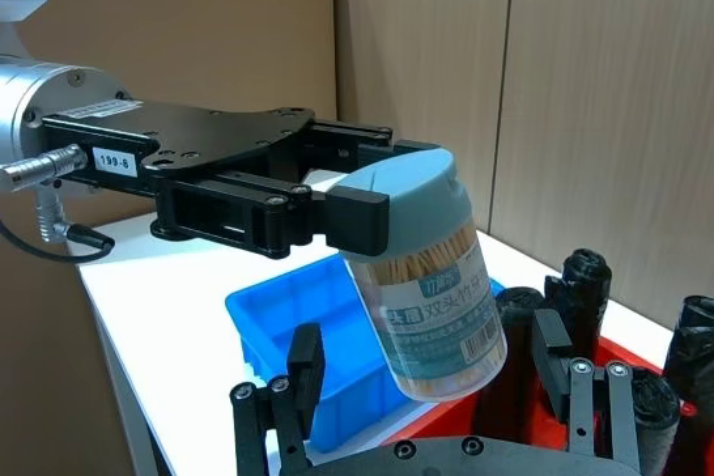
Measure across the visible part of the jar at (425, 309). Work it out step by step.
Actual size ≈ 8.9 cm
Opposite edges: (388, 159), (449, 401)
Size in pixels = √((449 − 388)² + (401 − 159)²) = 250 px
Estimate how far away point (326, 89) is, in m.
0.990
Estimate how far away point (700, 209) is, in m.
0.543
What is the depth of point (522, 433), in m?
0.396
